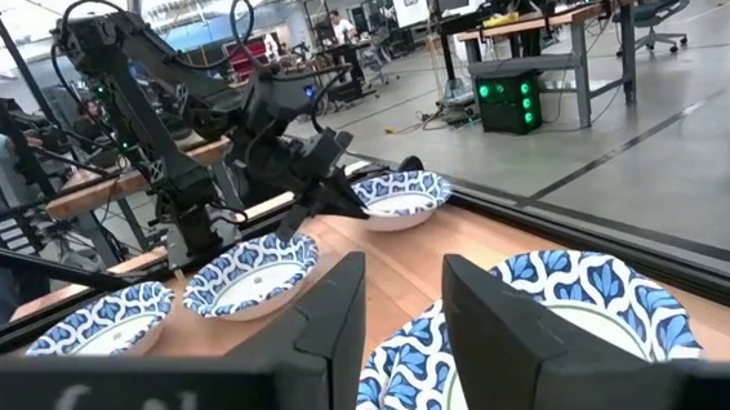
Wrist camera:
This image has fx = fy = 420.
which of the spot at x=160, y=44 and the spot at x=106, y=177 does the camera see from farther away The spot at x=106, y=177
which of the spot at x=501, y=371 and the spot at x=662, y=138 does the camera see from farther away The spot at x=662, y=138
which of the spot at x=274, y=101 and the spot at x=631, y=47 does the camera see from farther away The spot at x=631, y=47
Find the depth of the spot at x=575, y=14. 2.78 meters
Report the point-to-point distance between the spot at x=106, y=177 and the spot at x=631, y=47. 3.67 meters
